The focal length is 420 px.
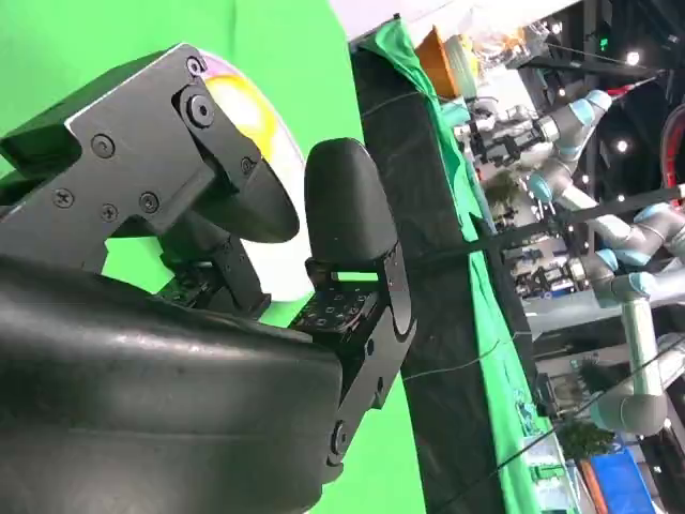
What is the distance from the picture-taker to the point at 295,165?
39.2cm

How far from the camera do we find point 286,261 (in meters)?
0.330

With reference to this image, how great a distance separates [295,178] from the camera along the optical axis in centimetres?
38.8

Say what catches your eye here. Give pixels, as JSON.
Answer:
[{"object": "plate", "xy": [280, 269]}]

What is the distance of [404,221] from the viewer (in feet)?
3.503

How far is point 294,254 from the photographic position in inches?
13.63
